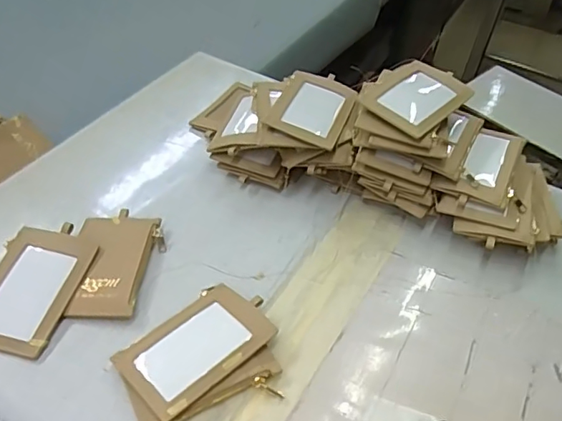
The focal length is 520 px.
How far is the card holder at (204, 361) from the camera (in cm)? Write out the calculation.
Edges: (139, 396), (254, 303)
Physical size ~ 11.6 cm
Size in the image = sqrt((254 - 139)**2 + (396 - 303)**2) = 148 px
Distance from the camera = focal length * physical size / size in the image = 520 * 11.6 / 148 = 40.8 cm
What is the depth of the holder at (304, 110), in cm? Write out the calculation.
Edges: (280, 94), (345, 124)
Physical size ~ 7.4 cm
Size in the image = sqrt((345 - 280)**2 + (124 - 94)**2) = 72 px
Distance from the camera = focal length * physical size / size in the image = 520 * 7.4 / 72 = 53.4 cm
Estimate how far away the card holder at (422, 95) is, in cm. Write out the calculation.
Edges: (358, 99), (473, 91)
Physical size ~ 11.2 cm
Size in the image = sqrt((473 - 358)**2 + (99 - 91)**2) = 115 px
Distance from the camera = focal length * physical size / size in the image = 520 * 11.2 / 115 = 50.6 cm
